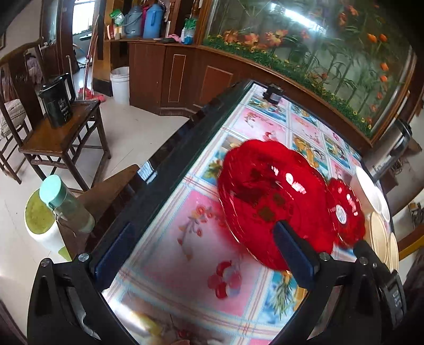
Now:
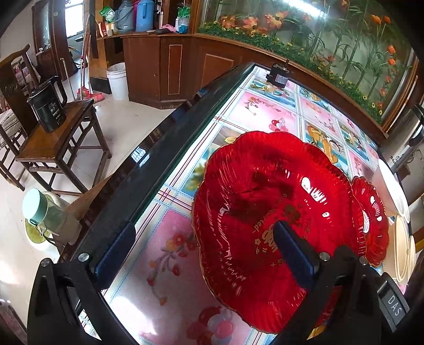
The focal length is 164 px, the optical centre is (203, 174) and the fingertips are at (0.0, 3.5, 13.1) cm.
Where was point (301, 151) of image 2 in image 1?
[287, 156]
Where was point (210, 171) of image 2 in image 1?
[224, 163]
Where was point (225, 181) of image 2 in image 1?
[233, 173]
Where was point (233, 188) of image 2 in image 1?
[238, 178]
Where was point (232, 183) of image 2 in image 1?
[237, 175]
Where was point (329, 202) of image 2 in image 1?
[309, 194]
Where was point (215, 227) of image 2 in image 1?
[227, 201]
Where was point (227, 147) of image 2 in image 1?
[235, 150]
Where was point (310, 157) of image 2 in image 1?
[294, 161]
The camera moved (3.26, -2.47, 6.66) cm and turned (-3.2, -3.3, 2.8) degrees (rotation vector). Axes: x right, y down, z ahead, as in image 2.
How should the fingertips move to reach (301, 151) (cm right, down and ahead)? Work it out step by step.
In image 1: (287, 156)
Lens distortion: too large to triangulate
Depth by eye ≈ 17.8 cm
Right of the camera ≈ 12.2 cm
Down from the camera ≈ -2.8 cm
Offset = (right, down, depth) − fingertips = (12.2, -2.8, 17.8) − (0.0, 3.5, 13.1) = (12.2, -6.3, 4.7) cm
Between the fingers? no
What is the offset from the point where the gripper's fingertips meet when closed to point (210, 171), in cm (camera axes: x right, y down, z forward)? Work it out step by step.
In image 1: (224, 163)
Lens distortion: small
With the camera's turn undone = (224, 163) rotated by (3.2, 3.3, -2.8) degrees = (233, 152)
Shift in x = 233 − 210 = 23 px
Pixels from centre = 233 − 203 = 30 px
Depth = (focal length × move right − pixels from centre × move ahead) / shift = (164 × 3.26 − 30 × 6.66) / 23 = (534.64 − 199.8) / 23 = 334.84 / 23 = 14.6 cm
Right of the camera = (x − centre x) × depth / focal length = (210 − 203) × 14.6 / 164 = 0.6 cm
Down from the camera = (y − centre y) × depth / focal length = (171 − 174) × 14.6 / 164 = -0.3 cm
Offset = (right, down, depth) − fingertips = (0.6, -0.3, 14.6) − (0.0, 3.5, 13.1) = (0.6, -3.8, 1.5) cm
Between the fingers? no
